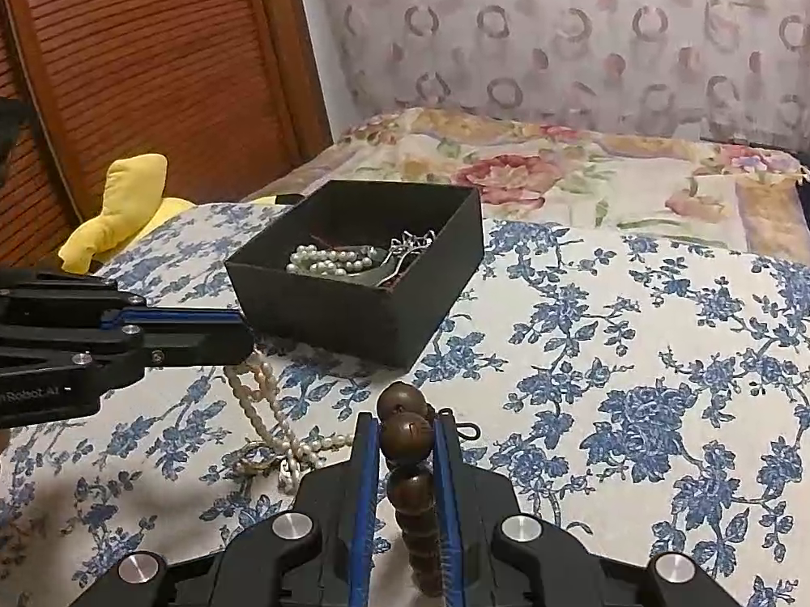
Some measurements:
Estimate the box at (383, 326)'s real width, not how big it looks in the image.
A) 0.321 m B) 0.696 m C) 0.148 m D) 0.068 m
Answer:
C
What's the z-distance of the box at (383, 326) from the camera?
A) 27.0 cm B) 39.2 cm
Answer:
A
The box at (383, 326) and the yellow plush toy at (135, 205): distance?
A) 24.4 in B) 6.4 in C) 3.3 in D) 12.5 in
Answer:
A
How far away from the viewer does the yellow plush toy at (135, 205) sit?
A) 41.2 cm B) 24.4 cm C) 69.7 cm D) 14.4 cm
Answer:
C
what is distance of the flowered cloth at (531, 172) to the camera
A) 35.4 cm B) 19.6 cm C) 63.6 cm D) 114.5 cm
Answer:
D
